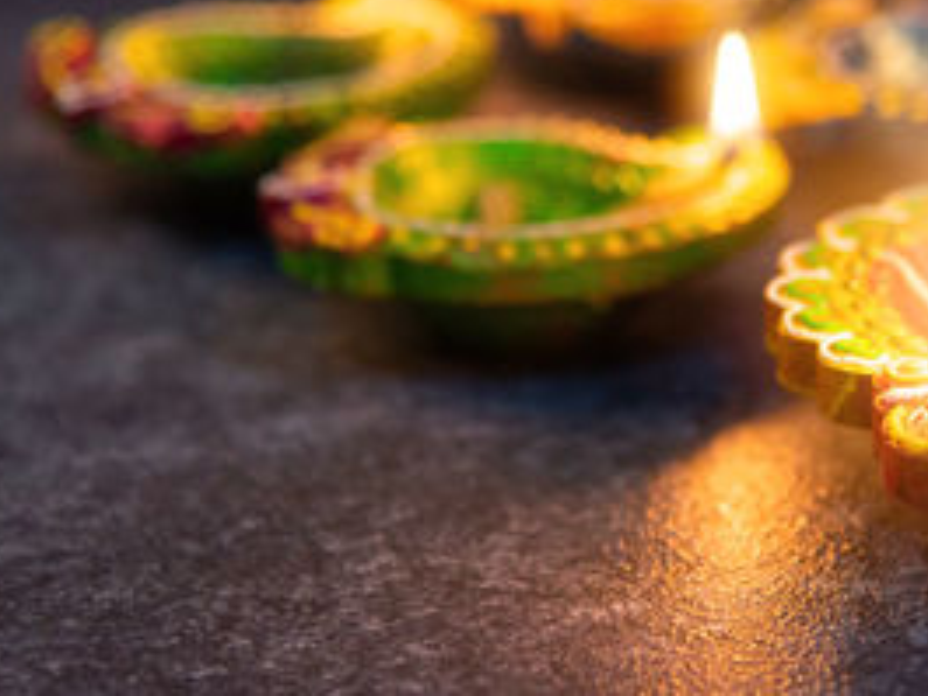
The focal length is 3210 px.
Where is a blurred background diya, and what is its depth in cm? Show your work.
Location: (523, 211)
Opposite edges: (278, 239), (789, 176)
Apparent size = √((789 - 278)² + (239 - 176)²) = 515 px
Physical size ≈ 6.7 cm
Depth = focal length × physical size / apparent size = 3210 × 6.7 / 515 = 41.8 cm
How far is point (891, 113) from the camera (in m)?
0.458
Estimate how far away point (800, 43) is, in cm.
49.3
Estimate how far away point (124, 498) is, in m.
0.390
